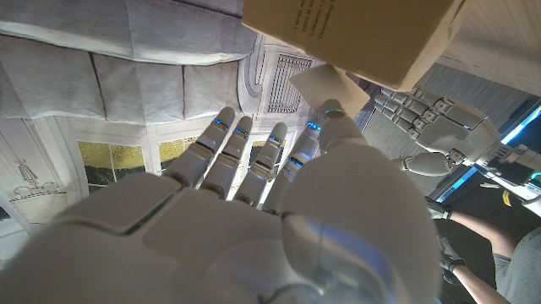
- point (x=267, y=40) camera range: 0.574 metres
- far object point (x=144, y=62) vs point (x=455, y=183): point (x=455, y=183)
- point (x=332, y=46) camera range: 0.137 metres
